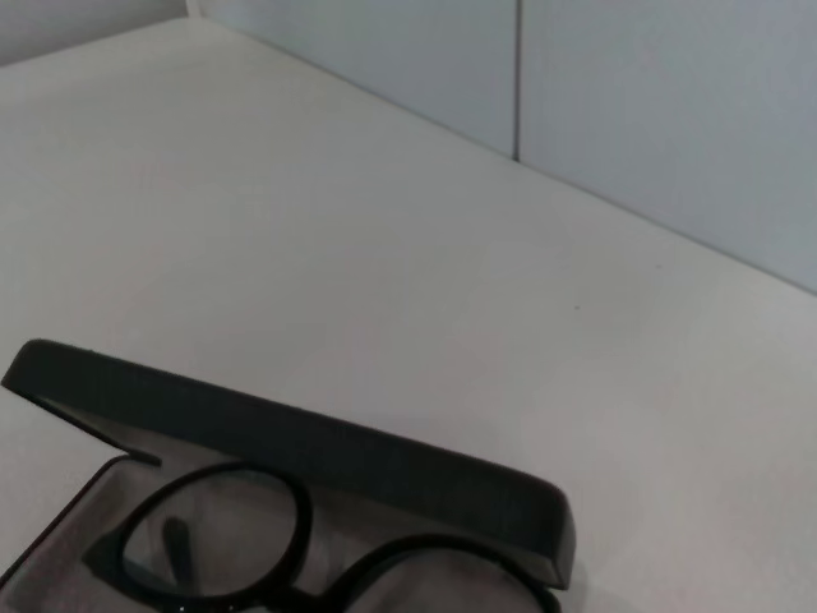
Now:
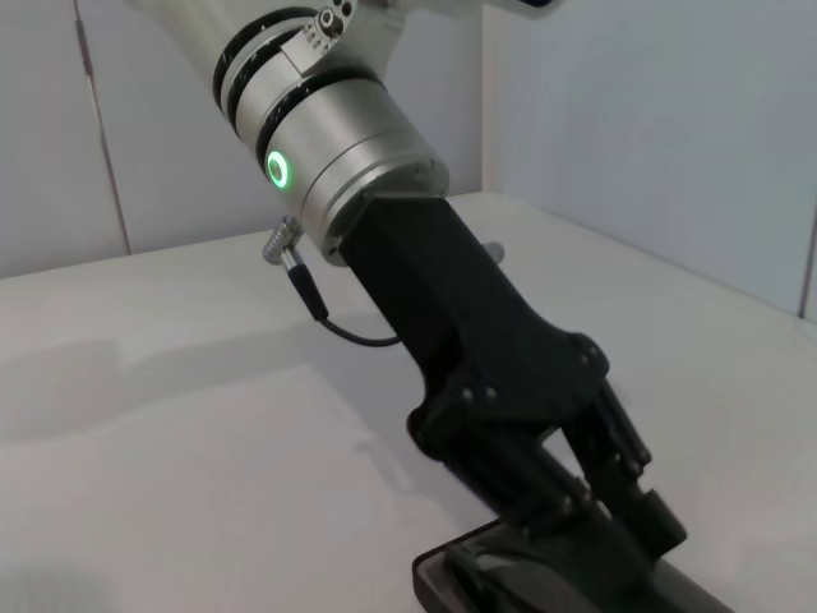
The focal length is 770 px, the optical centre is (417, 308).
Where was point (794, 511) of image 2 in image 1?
[521, 413]
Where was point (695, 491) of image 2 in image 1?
[414, 405]
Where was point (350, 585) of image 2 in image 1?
out of view
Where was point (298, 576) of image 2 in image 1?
out of view
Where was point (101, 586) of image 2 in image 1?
out of view
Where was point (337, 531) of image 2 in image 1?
out of view
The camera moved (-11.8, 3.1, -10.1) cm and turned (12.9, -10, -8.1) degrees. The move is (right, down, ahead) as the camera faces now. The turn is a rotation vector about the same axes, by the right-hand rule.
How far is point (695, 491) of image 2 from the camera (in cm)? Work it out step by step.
Match in image 1: (414, 405)
Lens distortion: small
Without the rotation = (414, 405) rotated by (-12.9, 10, 8.1) degrees = (526, 600)
Parallax in x = 526 − 695 = -169 px
Pixels from centre = 526 − 417 = 109 px
Depth = (focal length × move right − pixels from centre × move ahead) ÷ parallax = (770 × (-11.8) − 109 × (-10.1)) ÷ (-169) = (-9086 − (-1100.9)) ÷ (-169) = -7985.1 ÷ (-169) = 47.2 cm
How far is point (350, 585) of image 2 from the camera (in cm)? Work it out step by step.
Match in image 1: out of view, so can't triangulate
Depth ≈ 42.0 cm
